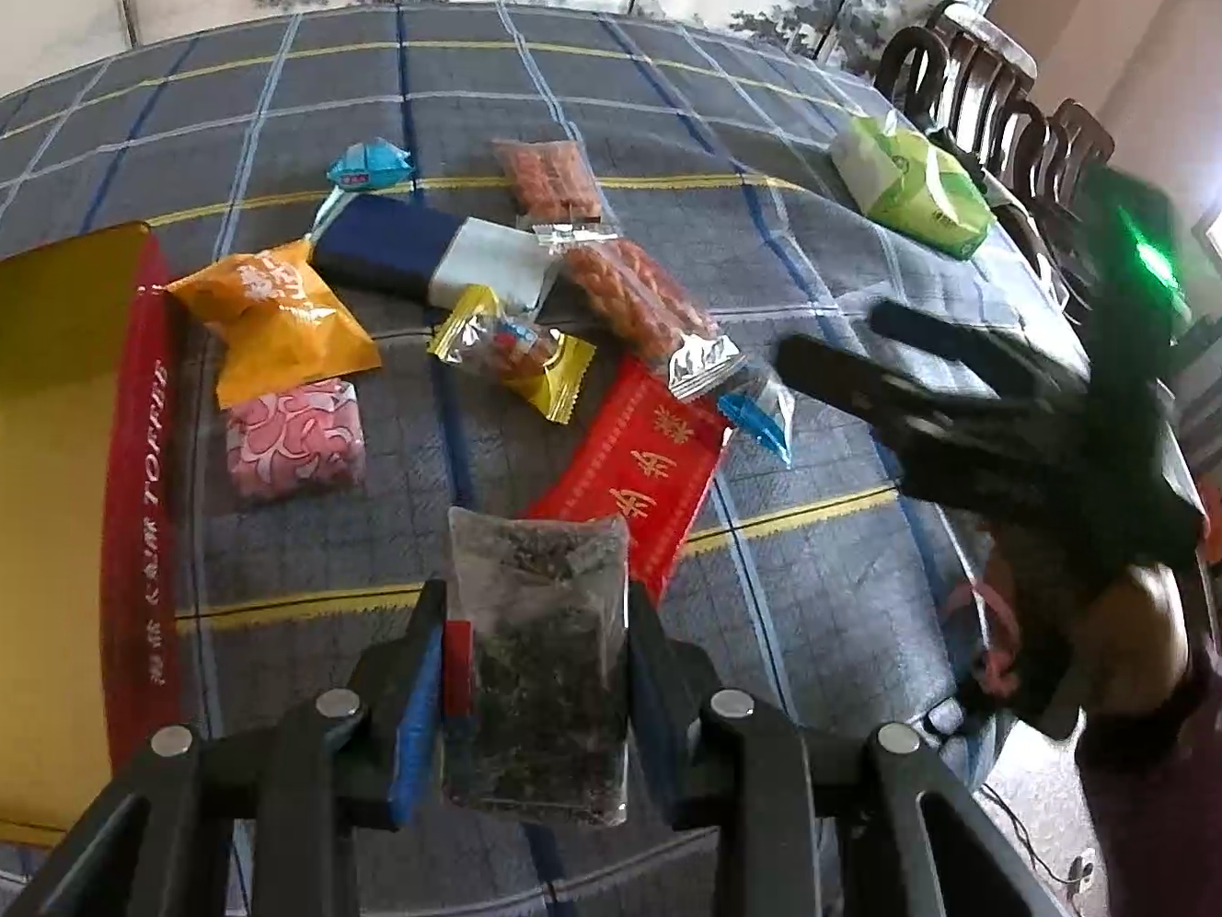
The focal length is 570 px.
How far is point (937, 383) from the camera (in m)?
0.29
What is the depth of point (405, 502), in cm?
20.1
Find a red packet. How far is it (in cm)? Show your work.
Pixel: (647, 459)
Edges: (583, 441), (697, 513)
Size in pixels = sqrt((697 - 583)^2 + (513 - 441)^2) = 135 px
True size ≈ 5.1 cm
Distance = focal length * true size / size in pixels = 570 * 5.1 / 135 = 21.5 cm
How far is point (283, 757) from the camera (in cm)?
6.3
